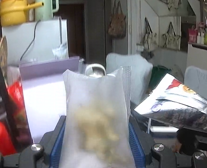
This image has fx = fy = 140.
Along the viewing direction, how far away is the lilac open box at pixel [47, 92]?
0.466 m
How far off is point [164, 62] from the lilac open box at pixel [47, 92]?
2.312 m
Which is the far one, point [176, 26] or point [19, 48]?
point [176, 26]
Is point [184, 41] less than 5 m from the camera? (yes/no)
yes
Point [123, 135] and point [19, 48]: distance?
1.059 m
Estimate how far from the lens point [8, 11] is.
0.747 m
